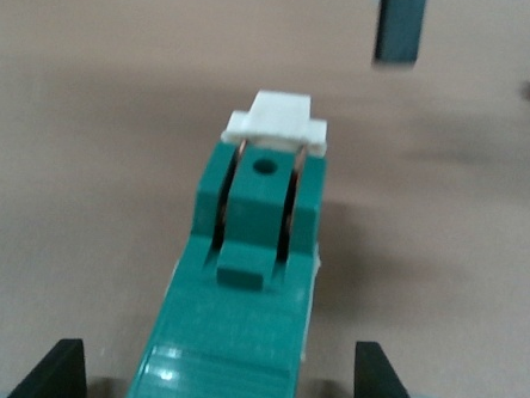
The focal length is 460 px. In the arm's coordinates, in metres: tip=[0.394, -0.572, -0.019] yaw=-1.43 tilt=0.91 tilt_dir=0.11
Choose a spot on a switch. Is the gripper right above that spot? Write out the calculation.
Switch: pixel (240, 308)
Spot straight below the gripper: (220, 367)
Offset right in the picture ~ 0.007 m
Offset up in the picture ~ 0.000 m
Picture right, in the arm's axes = (cos(yaw), sin(yaw)) = (cos(-1.43), sin(-1.43)) = (0.140, -0.990)
Picture up, in the arm's axes = (-sin(yaw), cos(yaw)) = (0.990, 0.140)
Move = offset right * picture right + offset up * picture up = 0.007 * (0.140, -0.990) + 0.000 * (0.990, 0.140) = (0.001, -0.007) m
Target = tip + move = (0.394, -0.572) + (0.001, -0.007) = (0.395, -0.579) m
Length of the move = sqrt(0.001**2 + (-0.007)**2) = 0.007 m
Lined up (within 0.02 m)? 0.007 < 0.02, so yes
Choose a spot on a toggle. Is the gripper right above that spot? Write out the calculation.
Toggle: pixel (278, 121)
Spot straight below the gripper: (220, 367)
Offset right in the picture ~ 0.021 m
Offset up in the picture ~ 0.073 m
Picture right, in the arm's axes = (cos(yaw), sin(yaw)) = (cos(-1.43), sin(-1.43)) = (0.140, -0.990)
Picture up, in the arm's axes = (-sin(yaw), cos(yaw)) = (0.990, 0.140)
Move = offset right * picture right + offset up * picture up = 0.021 * (0.140, -0.990) + 0.073 * (0.990, 0.140) = (0.075, -0.011) m
Target = tip + move = (0.394, -0.572) + (0.075, -0.011) = (0.469, -0.583) m
Length of the move = sqrt(0.075**2 + (-0.011)**2) = 0.076 m
Lined up (within 0.02 m)? 0.076 >= 0.02, so no
